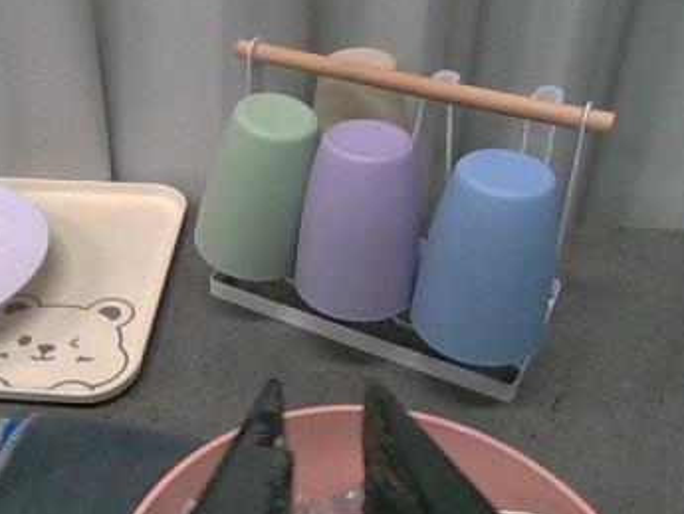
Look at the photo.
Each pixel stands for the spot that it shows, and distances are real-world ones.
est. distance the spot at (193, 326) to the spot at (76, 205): 204 mm
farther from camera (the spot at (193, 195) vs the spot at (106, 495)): the spot at (193, 195)
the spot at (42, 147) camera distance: 682 mm
